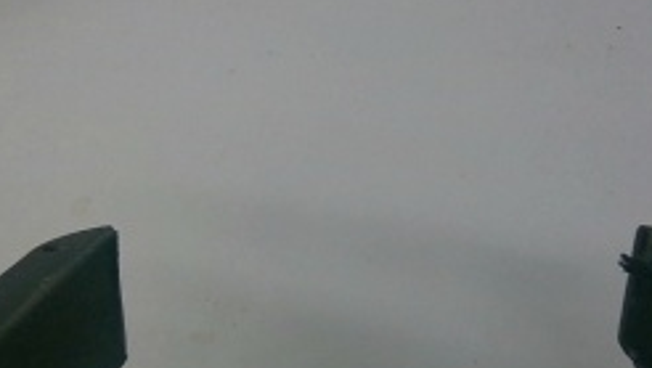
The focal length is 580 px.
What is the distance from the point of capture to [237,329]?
0.134 m

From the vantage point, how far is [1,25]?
0.219m

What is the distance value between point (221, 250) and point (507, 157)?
0.080 meters

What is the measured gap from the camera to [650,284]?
83mm

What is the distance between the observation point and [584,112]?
0.529ft

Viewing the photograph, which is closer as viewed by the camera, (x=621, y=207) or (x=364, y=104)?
(x=621, y=207)

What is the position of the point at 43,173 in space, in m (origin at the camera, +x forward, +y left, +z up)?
(0.171, 0.085, 0.003)

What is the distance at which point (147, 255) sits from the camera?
149mm

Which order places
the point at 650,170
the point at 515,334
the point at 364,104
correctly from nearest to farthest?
the point at 515,334 → the point at 650,170 → the point at 364,104

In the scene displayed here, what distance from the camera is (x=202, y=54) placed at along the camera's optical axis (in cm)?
19.5

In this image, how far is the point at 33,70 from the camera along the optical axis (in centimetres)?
20.1

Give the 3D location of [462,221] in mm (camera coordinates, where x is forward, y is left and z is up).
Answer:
(144, -34, -9)

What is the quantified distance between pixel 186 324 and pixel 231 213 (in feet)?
0.107

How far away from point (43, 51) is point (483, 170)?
0.159 metres

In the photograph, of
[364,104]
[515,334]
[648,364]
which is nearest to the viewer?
[648,364]

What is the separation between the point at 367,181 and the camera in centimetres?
15.5

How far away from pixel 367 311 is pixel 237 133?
6.9cm

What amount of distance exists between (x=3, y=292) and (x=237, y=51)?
0.136 m

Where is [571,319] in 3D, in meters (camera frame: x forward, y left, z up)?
(0.126, -0.054, -0.030)

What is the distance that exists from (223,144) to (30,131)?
0.216 ft

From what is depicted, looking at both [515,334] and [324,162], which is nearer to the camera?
[515,334]

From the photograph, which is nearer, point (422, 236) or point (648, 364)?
point (648, 364)

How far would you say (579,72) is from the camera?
0.559 feet
